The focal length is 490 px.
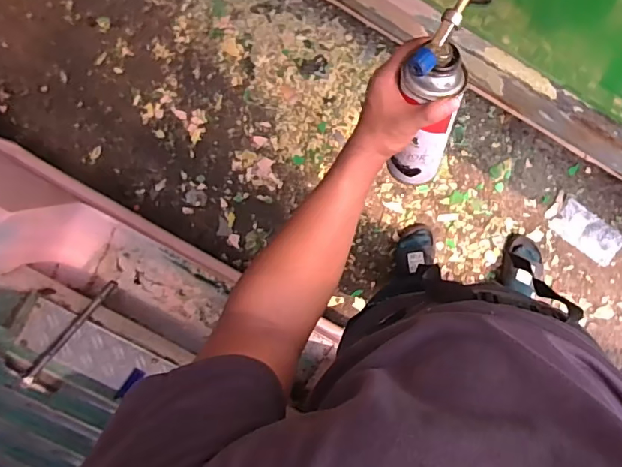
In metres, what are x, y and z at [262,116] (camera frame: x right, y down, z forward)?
(-0.116, -0.317, 1.381)

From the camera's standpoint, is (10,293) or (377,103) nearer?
(377,103)

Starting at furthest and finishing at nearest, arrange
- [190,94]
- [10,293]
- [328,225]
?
[190,94]
[10,293]
[328,225]

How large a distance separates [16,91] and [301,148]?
2.591 feet

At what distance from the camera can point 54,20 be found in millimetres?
1449

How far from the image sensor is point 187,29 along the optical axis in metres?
1.386

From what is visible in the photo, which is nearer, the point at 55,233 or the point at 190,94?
the point at 55,233

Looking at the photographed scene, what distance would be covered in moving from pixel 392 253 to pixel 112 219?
690mm

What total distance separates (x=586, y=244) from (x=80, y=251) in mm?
1240

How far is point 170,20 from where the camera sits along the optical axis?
139.6cm

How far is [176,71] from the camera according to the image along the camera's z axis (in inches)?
55.53

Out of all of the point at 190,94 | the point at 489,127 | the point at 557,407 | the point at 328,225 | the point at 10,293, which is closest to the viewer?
the point at 557,407

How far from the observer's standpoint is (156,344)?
99.2cm

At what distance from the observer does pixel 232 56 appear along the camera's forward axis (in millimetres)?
1374

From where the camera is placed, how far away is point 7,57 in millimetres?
1483

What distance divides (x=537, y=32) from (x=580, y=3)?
10.9 cm

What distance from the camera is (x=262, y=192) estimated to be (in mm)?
1423

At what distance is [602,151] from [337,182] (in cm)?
63.1

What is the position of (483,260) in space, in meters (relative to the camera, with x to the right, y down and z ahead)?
(0.488, 0.074, 1.307)

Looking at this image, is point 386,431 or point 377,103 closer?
point 386,431

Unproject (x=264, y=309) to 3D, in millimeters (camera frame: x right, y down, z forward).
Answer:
(-36, 66, 438)

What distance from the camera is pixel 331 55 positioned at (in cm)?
132.7

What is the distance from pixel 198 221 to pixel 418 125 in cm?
106.5
